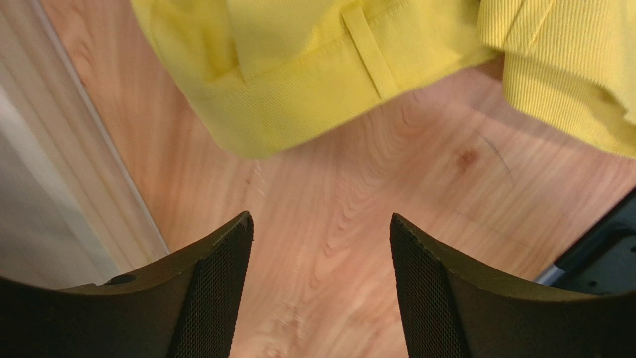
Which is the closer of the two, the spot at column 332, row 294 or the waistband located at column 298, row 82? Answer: The closer one is the waistband located at column 298, row 82.
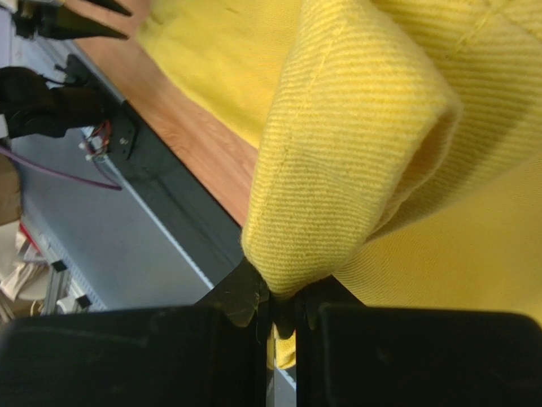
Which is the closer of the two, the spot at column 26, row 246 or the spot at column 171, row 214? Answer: The closer one is the spot at column 171, row 214.
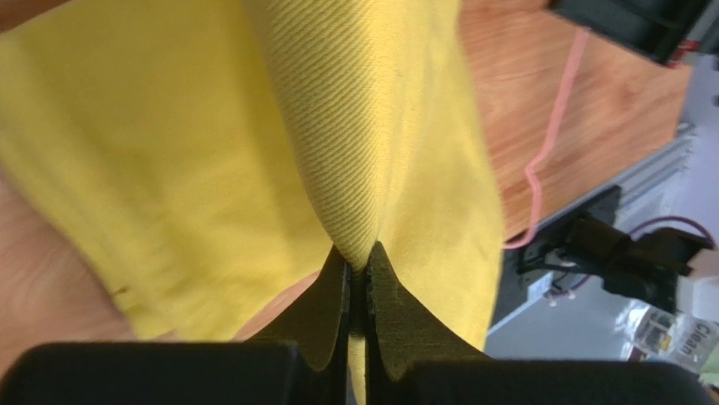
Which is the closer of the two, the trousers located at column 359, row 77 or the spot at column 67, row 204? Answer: The closer one is the trousers located at column 359, row 77.
